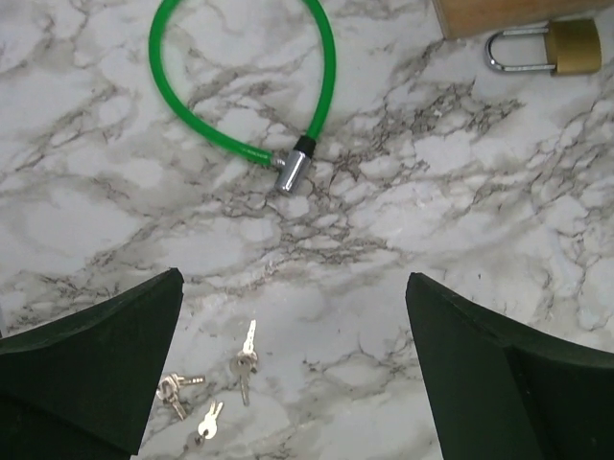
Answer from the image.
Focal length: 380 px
If the image gets a direction arrow showing which way the brass padlock must move to reach the gripper, does it point left or right?
Left
To bring the key located at 207,426 into the middle of the view after focusing on the brass padlock, should I tell the operator to pan left or right?
Left
To drag a selection box from the center of the key located at 207,426 to the center of the brass padlock in top-origin pixel coordinates, would the y displacement be negative or positive?
Negative
